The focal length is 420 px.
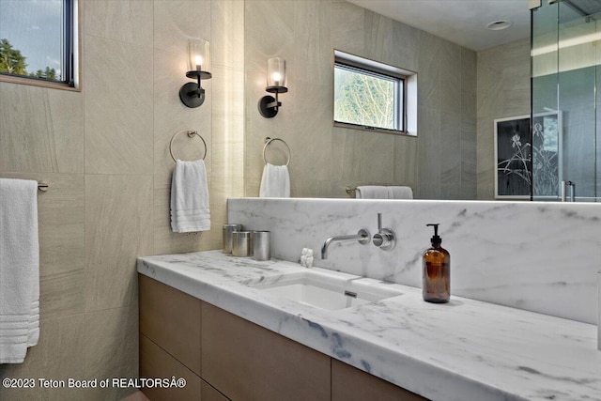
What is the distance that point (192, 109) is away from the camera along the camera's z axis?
2.04 meters

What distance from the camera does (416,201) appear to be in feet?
4.15

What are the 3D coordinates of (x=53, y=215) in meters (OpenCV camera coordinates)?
(-0.99, 0.06, 1.67)

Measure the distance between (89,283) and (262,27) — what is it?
1437 mm

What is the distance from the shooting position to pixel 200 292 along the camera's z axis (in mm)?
1371

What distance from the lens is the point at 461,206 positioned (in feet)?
3.74

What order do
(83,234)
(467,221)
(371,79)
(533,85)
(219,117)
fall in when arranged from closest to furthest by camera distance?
1. (533,85)
2. (467,221)
3. (371,79)
4. (83,234)
5. (219,117)

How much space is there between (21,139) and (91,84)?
359 mm

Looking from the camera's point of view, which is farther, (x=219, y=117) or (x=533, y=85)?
(x=219, y=117)

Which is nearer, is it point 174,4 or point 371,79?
point 371,79

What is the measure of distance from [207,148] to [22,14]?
91 cm

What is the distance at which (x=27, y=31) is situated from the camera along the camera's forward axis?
1659 mm

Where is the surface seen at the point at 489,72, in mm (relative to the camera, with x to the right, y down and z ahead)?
(457, -308, 1002)

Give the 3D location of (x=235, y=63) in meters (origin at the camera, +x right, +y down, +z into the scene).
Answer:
(-0.34, -0.71, 2.16)

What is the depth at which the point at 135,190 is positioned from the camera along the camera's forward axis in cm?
188

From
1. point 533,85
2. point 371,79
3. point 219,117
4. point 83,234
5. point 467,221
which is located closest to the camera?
point 533,85

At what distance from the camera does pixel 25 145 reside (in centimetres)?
161

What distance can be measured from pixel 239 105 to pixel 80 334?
4.21ft

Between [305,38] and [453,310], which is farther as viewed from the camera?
[305,38]

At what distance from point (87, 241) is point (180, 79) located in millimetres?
864

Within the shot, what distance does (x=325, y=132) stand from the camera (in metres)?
1.67

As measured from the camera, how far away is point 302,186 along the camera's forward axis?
180 centimetres

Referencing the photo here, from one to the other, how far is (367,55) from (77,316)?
156 centimetres
